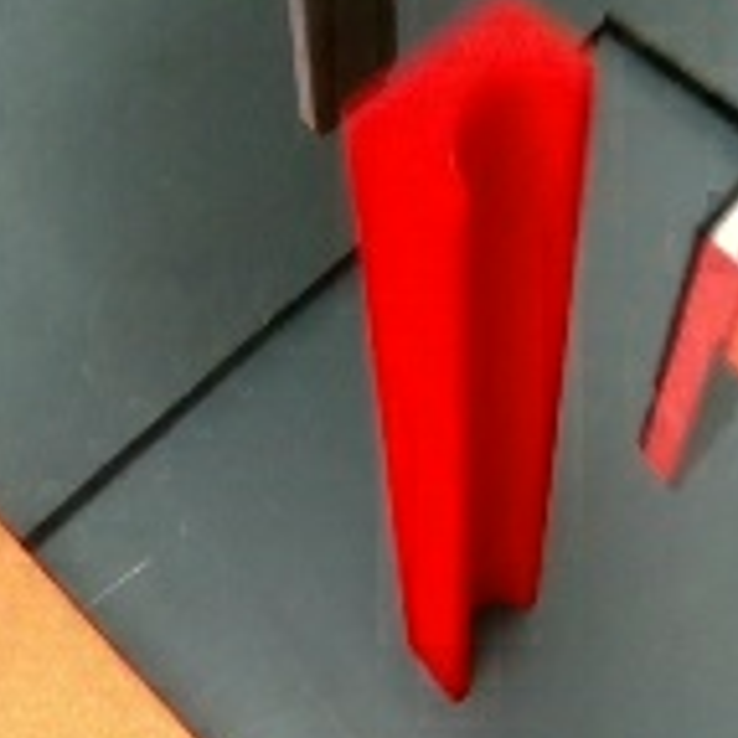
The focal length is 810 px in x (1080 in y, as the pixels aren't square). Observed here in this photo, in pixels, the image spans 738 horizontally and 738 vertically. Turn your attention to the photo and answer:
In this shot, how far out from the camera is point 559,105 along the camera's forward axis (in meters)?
0.136

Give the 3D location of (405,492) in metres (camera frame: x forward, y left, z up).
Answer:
(0.186, -0.009, -0.021)

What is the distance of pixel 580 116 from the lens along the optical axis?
137 mm

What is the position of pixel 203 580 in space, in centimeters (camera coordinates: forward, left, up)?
(26.6, 5.3, -5.2)

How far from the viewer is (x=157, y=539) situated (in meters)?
0.274

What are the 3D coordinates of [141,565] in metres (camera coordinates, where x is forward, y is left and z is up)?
(0.270, 0.074, -0.048)

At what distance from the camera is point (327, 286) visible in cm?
31.9

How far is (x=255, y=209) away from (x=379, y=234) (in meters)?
0.168

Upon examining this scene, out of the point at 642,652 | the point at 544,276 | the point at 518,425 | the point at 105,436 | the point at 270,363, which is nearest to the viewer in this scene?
the point at 544,276

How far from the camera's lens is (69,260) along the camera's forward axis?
27.4cm

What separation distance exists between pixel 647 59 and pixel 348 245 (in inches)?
6.40

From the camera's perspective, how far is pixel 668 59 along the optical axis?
1.158ft

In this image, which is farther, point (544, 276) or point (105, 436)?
point (105, 436)

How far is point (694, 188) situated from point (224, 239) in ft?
0.623

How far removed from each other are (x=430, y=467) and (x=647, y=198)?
7.91 inches

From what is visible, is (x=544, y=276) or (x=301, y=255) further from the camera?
(x=301, y=255)

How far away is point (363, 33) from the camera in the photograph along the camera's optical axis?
0.460 feet

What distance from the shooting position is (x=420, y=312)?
0.140 meters

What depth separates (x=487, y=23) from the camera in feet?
0.459

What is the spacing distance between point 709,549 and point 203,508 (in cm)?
16.8

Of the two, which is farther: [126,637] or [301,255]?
[301,255]

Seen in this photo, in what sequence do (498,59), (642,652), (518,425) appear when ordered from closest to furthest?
(498,59)
(518,425)
(642,652)
